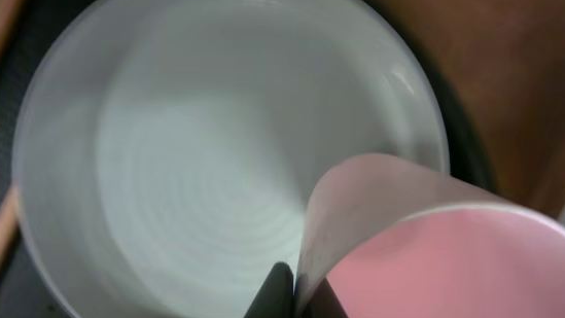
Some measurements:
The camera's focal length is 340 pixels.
The camera is separated from pixel (60, 290) by 0.152 meters.
The camera is separated from pixel (366, 55) by 0.155 meters.
The camera is separated from pixel (415, 65) by 0.147 meters.
The camera is separated from pixel (4, 173) by 0.161 meters.
